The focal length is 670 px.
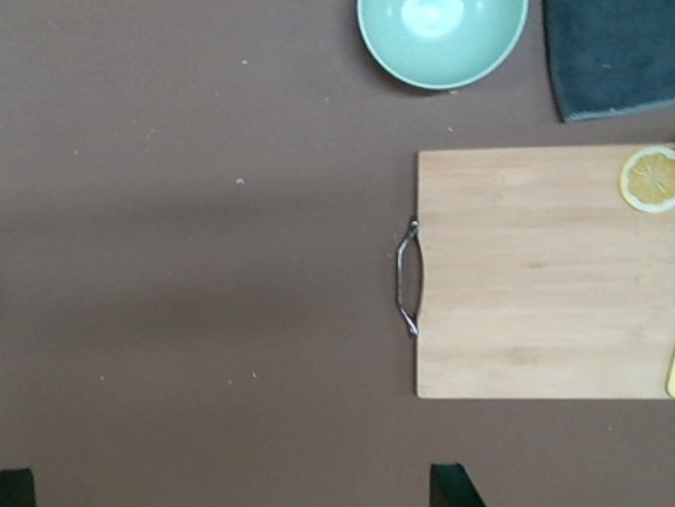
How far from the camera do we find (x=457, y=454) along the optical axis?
682mm

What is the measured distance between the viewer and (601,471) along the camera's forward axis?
2.247 ft

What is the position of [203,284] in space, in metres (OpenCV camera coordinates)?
(-0.131, 0.030, 0.643)

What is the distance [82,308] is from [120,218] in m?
0.10

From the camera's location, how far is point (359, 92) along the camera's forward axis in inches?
23.74

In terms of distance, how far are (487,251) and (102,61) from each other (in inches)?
15.51

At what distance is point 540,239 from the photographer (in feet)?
2.05

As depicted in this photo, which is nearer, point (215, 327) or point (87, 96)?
point (87, 96)

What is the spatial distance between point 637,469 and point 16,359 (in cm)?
62.9

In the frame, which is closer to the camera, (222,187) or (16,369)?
(222,187)

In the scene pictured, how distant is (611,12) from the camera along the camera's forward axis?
58.6cm

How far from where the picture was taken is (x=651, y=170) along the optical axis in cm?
60.6

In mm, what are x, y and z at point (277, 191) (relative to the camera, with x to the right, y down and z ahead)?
(-57, -58, 622)

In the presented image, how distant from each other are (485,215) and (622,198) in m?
0.12

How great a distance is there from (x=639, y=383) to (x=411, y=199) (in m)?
0.28

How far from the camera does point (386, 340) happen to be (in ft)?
2.15

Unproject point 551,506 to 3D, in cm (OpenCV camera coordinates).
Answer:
(21.1, 25.2, 69.4)

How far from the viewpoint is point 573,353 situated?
2.129 feet

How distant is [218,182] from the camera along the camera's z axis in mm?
620

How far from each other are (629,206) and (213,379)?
420 mm
